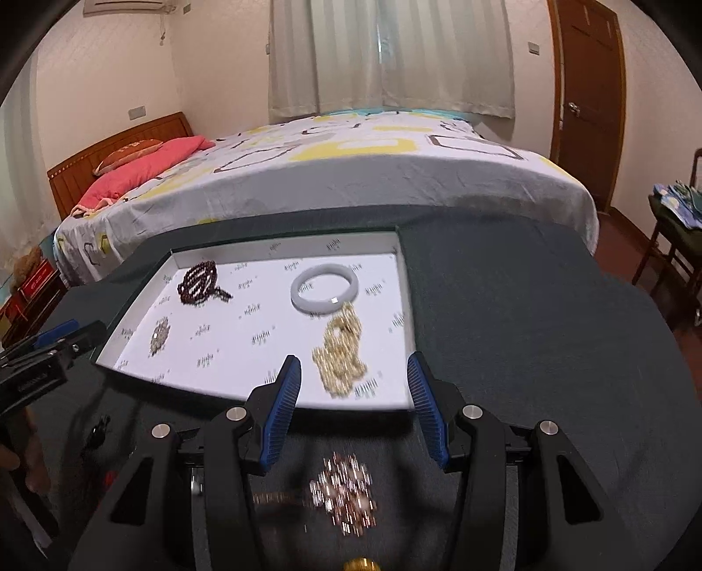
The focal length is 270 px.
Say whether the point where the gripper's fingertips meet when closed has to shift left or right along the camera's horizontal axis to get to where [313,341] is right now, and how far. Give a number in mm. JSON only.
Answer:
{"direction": "left", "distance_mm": 36}

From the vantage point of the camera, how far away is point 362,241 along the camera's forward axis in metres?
0.30

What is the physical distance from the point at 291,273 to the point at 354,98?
164.8cm

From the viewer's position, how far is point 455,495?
0.12m

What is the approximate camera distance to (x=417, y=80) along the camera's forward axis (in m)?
1.24

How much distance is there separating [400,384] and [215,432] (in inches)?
5.67

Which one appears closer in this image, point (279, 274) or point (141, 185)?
point (279, 274)

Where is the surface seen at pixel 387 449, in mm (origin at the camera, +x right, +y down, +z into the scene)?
(21, 100, 152)

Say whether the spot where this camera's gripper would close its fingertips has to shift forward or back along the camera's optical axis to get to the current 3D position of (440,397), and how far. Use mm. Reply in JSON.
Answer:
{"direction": "back", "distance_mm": 44}

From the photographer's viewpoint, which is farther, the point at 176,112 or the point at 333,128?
the point at 176,112

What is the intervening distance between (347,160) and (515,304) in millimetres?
357

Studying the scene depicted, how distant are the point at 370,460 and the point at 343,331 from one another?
0.10 metres

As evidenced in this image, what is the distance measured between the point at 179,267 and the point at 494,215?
513 millimetres

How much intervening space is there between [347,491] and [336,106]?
6.158ft

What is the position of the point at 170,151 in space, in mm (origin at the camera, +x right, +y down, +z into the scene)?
(-1021, -792, 1071)

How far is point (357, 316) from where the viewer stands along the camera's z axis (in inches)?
9.11

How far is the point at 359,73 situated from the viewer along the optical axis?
4.145ft

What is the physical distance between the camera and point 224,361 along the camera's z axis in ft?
0.70

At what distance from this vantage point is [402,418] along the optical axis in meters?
0.15

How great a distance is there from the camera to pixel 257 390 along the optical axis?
8.9cm

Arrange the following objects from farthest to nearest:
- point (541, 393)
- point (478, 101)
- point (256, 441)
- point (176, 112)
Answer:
point (176, 112), point (478, 101), point (541, 393), point (256, 441)

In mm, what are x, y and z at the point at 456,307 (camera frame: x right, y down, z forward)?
(97, 12, 244)

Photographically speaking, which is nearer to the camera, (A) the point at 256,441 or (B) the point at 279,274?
(A) the point at 256,441

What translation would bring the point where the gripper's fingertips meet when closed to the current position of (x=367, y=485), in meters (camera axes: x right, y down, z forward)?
(0.007, 0.076, 0.001)

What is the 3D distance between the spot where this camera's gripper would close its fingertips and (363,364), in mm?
69

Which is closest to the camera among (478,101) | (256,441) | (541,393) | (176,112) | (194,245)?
(256,441)

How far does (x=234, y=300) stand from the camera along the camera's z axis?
10.87 inches
